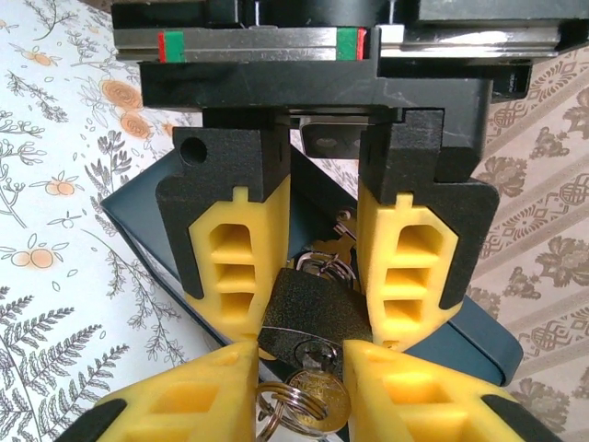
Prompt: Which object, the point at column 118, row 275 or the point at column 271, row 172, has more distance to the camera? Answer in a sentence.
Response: Between the point at column 271, row 172 and the point at column 118, row 275, the one that lies farther from the camera is the point at column 118, row 275.

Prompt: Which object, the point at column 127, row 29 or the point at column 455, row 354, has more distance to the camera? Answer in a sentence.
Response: Between the point at column 455, row 354 and the point at column 127, row 29, the one that lies farther from the camera is the point at column 455, row 354.

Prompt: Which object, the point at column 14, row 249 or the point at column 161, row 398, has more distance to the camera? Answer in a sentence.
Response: Between the point at column 161, row 398 and the point at column 14, row 249, the one that lies farther from the camera is the point at column 14, row 249.

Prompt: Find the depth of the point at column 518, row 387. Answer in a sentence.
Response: The camera sees the point at column 518, row 387 at a depth of 49.1 centimeters.

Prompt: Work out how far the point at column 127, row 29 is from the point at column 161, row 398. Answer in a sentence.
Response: distance from the point at column 127, row 29 to the point at column 161, row 398 is roughly 7.4 centimeters

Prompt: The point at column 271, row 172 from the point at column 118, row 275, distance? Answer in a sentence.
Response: Taking depth into account, the point at column 271, row 172 and the point at column 118, row 275 are 19.2 centimeters apart.

